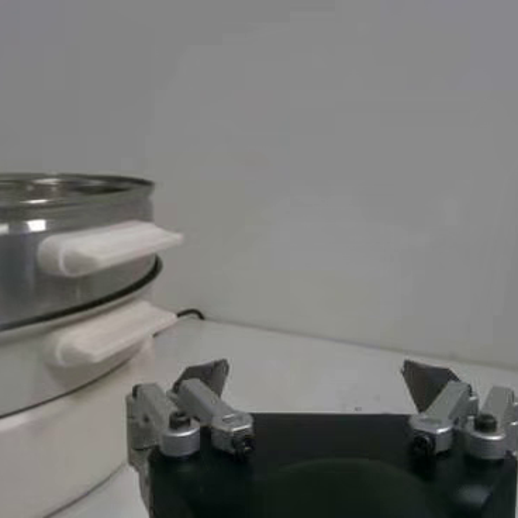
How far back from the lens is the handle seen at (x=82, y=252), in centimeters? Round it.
27 centimeters

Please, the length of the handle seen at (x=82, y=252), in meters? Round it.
0.09 meters

